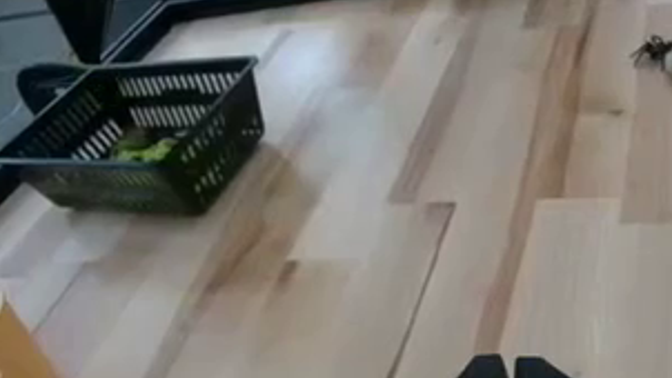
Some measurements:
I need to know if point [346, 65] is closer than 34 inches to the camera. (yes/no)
yes
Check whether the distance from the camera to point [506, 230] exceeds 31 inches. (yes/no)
no
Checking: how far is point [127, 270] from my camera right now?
17.6 inches
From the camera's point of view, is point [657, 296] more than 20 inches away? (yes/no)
no
